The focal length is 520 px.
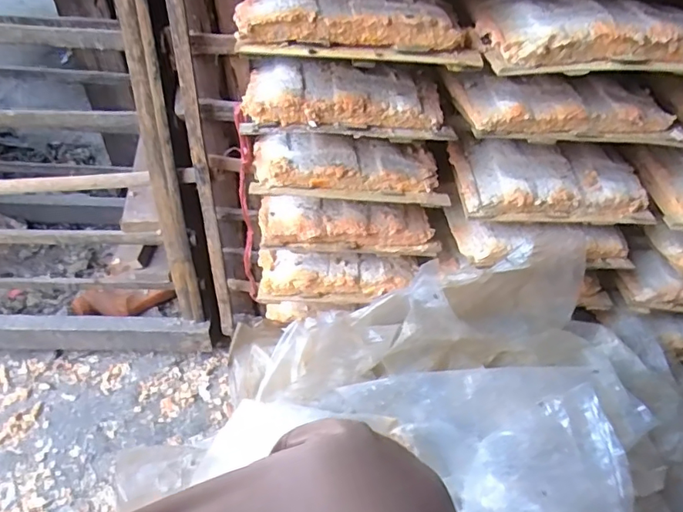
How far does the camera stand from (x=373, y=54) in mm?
504

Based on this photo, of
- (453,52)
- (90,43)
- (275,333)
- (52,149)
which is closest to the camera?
(453,52)

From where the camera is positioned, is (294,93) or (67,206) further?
(67,206)

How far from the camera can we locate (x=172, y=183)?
68.5cm

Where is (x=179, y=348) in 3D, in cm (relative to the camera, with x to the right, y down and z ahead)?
(-27.5, 15.7, 88.5)

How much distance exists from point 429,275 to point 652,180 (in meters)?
0.328

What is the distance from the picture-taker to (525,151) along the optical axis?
2.137ft

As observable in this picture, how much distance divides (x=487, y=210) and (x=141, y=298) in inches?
25.40

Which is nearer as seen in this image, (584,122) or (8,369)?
(584,122)

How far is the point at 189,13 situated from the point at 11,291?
27.75 inches

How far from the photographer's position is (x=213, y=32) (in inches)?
22.82

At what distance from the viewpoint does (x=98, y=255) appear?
3.501 ft

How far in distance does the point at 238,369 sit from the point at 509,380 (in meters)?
0.377

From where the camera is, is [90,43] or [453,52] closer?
[453,52]

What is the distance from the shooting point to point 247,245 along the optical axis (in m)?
0.754

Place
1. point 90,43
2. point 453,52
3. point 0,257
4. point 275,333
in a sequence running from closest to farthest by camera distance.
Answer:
point 453,52 < point 90,43 < point 275,333 < point 0,257

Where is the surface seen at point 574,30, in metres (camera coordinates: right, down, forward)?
(0.212, -0.205, 0.476)

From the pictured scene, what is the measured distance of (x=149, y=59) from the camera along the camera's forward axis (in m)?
0.586

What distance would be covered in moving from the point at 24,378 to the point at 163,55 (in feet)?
2.003

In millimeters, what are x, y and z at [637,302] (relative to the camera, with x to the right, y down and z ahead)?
(395, 62, 698)

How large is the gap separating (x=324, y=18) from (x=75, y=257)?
82.1 cm

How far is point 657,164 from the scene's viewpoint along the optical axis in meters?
0.657

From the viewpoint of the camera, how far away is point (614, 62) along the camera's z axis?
1.617 ft
